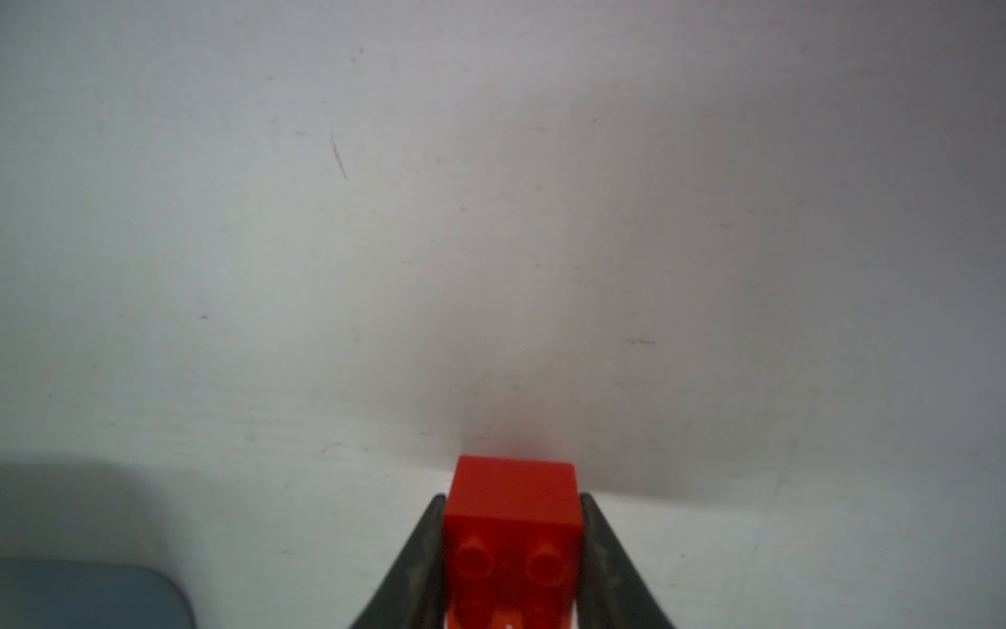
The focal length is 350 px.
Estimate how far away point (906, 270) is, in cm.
8.6
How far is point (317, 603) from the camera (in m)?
0.121
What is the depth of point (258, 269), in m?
0.103
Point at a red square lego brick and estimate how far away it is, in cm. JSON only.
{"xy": [511, 512], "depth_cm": 7.7}
